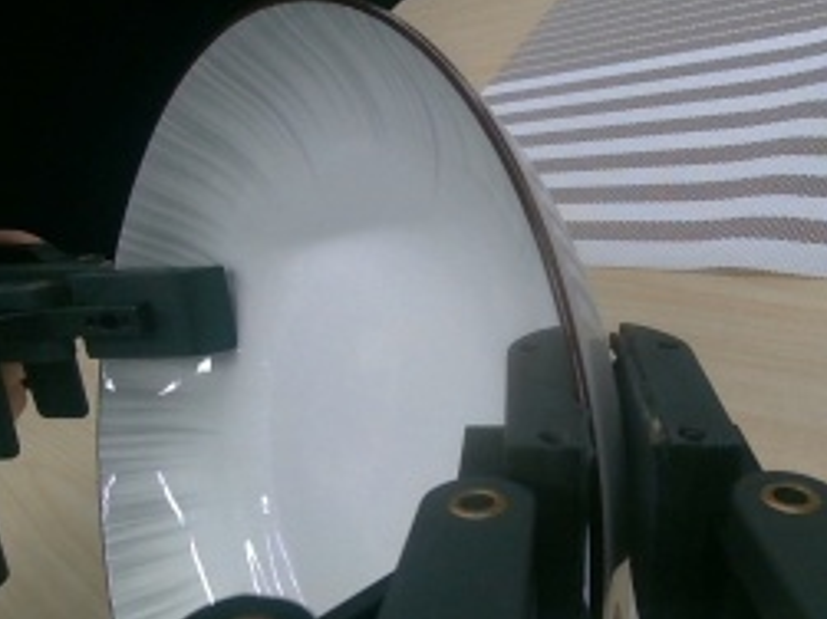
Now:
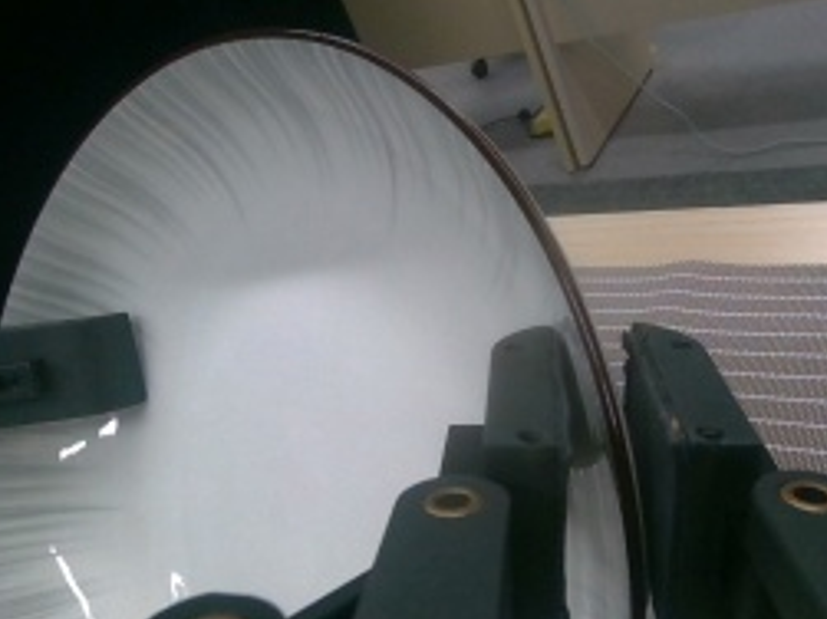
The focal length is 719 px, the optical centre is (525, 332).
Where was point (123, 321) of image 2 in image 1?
moved
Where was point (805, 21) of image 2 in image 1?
out of view
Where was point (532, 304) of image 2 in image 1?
moved
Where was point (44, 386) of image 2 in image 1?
moved
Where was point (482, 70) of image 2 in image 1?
out of view
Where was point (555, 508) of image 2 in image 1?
on the gripper
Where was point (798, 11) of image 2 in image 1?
out of view
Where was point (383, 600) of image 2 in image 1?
on the gripper
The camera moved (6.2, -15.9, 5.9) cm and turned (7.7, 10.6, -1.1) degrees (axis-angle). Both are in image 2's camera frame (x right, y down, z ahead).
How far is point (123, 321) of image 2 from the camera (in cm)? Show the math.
Same point in image 1: it moved, so can't triangulate
Estimated depth ≈ 17.4 cm
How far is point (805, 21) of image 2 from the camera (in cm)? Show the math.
Same point in image 1: out of view, so can't triangulate
Estimated depth ≈ 210.4 cm
